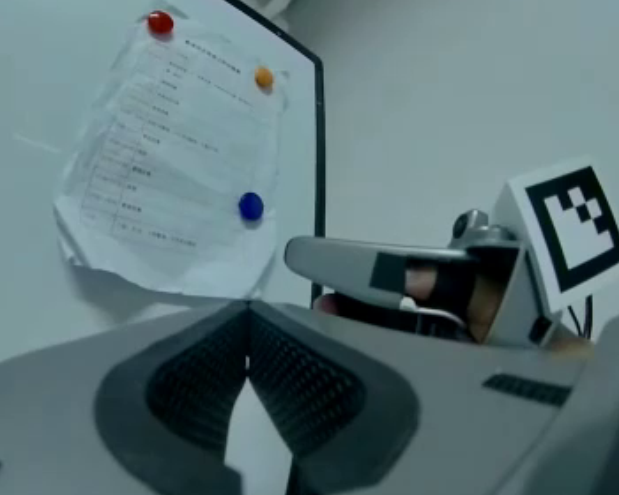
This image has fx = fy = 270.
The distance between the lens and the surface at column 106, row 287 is 16.8 cm.
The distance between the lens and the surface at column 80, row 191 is 14.3 cm.
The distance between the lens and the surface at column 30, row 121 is 11.2 cm.
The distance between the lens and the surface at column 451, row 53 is 90.1 cm.
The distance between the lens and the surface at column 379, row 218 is 110.2 cm.
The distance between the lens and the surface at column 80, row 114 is 14.0 cm.
